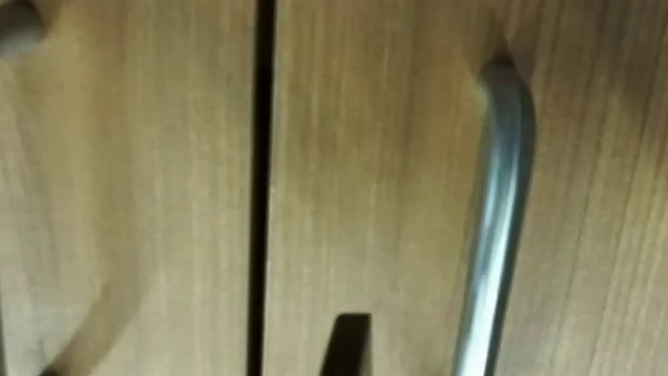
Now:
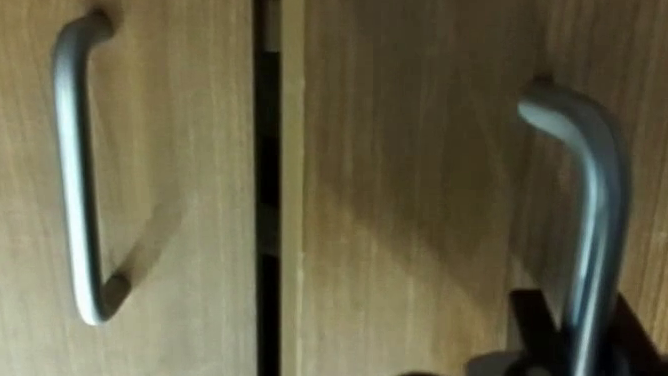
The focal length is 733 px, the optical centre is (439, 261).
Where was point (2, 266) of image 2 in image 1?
out of view
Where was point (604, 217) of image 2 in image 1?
moved
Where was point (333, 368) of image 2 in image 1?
out of view
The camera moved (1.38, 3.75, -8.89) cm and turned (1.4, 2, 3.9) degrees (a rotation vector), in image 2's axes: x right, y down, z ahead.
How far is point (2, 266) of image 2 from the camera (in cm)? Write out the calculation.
Same point in image 1: out of view, so can't triangulate
Depth ≈ 28.0 cm
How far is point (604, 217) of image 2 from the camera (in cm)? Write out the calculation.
Same point in image 1: it moved, so can't triangulate
Depth ≈ 14.2 cm
